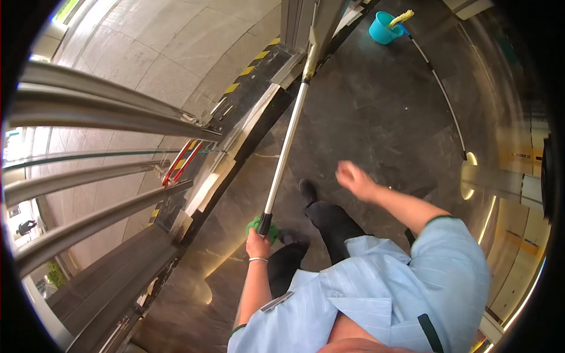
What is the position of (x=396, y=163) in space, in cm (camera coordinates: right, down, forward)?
(88.6, -11.7, 116.9)

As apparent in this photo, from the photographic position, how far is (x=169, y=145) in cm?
111.6

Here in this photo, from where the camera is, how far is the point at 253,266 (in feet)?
1.627

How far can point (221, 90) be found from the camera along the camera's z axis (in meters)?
1.083

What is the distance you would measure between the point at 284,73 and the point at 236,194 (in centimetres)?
87.6

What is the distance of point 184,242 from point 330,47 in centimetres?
187.2

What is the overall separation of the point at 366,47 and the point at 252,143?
1.234 m

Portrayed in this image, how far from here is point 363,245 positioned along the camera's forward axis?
0.471 meters

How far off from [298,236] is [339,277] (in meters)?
0.967

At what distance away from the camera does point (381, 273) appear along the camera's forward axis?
222mm

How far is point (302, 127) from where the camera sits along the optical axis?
43.13 inches

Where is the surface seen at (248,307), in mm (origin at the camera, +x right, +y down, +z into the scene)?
(-85, 352, 398)

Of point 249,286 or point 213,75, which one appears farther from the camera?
point 213,75

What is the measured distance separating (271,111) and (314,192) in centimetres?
58.8

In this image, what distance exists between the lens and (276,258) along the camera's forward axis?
710 mm

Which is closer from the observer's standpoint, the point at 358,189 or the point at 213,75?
the point at 358,189

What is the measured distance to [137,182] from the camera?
3.597ft

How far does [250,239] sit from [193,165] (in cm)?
76.8

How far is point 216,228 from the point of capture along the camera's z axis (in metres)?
1.213

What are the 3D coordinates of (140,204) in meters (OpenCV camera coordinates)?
(-0.318, 0.057, 0.319)
